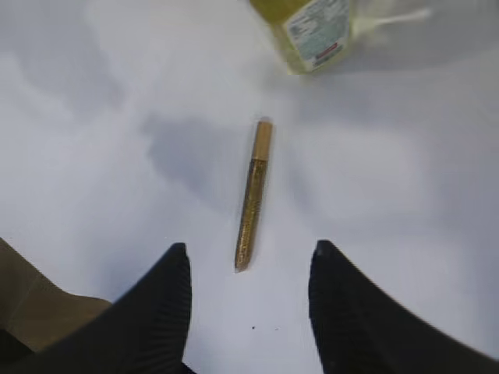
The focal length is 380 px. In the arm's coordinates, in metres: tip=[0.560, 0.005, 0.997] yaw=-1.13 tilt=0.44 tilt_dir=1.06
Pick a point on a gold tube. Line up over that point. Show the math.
Gold tube: pixel (255, 183)
Where the gripper would land: (307, 185)
Offset right in the image ≈ -0.043 m
Offset up in the image ≈ 0.001 m
Image right, in the arm's axes = (cos(yaw), sin(yaw)) = (cos(-1.13), sin(-1.13)) = (0.427, -0.904)
Image up, in the arm's axes = (-sin(yaw), cos(yaw)) = (0.904, 0.427)
Move = offset right · image right + offset up · image up = -0.043 · (0.427, -0.904) + 0.001 · (0.904, 0.427) = (-0.017, 0.039) m
New position = tip + move = (0.560, 0.005) + (-0.017, 0.039) = (0.543, 0.044) m
Length of the move = √((-0.017)² + 0.039²) = 0.043 m
Lined up before the move (within 0.02 m)? 0.043 ≥ 0.02, so no
